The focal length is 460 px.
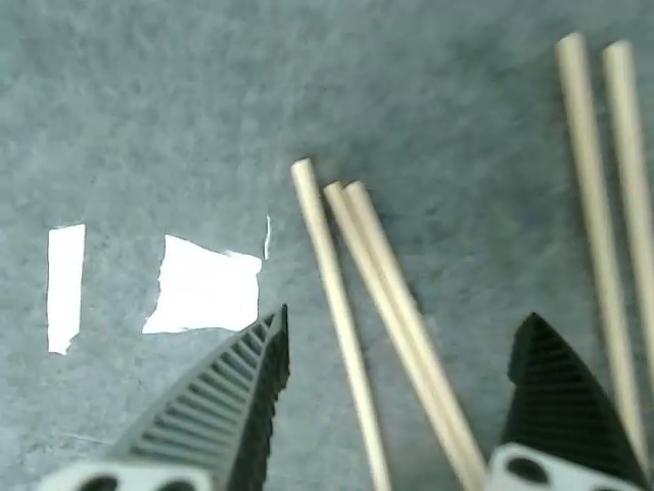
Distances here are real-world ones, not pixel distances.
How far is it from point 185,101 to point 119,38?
0.090 feet

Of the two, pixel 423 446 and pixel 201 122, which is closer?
pixel 201 122

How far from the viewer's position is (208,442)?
81 mm

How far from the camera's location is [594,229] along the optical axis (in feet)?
0.52

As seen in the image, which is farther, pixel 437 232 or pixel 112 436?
pixel 112 436

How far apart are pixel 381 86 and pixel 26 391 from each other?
17.5cm

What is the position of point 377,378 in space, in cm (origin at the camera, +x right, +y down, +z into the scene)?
(2.0, 5.0, 17.6)

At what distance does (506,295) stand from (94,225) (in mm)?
148

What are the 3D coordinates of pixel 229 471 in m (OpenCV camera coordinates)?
(-0.016, 0.036, 0.075)

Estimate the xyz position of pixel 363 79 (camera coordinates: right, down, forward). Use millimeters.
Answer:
(12, -54, 149)

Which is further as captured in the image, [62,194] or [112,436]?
[112,436]

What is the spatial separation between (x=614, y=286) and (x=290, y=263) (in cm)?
11.5

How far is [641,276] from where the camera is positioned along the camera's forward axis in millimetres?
161

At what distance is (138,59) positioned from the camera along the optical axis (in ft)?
0.49

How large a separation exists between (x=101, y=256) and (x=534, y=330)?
0.14 metres

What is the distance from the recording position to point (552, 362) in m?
0.10

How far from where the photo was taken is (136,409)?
181mm

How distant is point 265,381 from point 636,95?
14.6 centimetres

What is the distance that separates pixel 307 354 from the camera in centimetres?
17.4

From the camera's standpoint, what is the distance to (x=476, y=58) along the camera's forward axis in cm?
14.7

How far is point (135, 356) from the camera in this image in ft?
0.57
